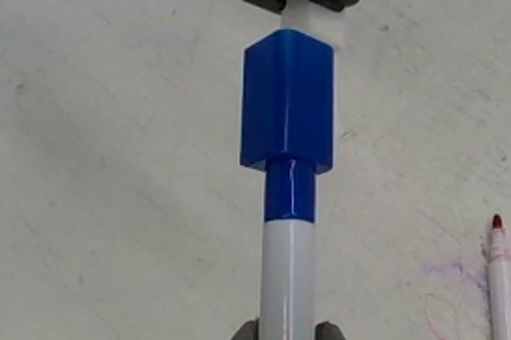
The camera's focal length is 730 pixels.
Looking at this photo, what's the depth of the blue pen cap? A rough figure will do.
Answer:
Roughly 121 mm from the viewpoint.
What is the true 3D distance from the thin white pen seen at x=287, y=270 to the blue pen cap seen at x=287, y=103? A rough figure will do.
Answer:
I get 28 mm.
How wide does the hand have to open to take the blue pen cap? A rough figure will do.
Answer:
roughly 15 mm
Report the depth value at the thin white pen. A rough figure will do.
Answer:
It's about 119 mm away.
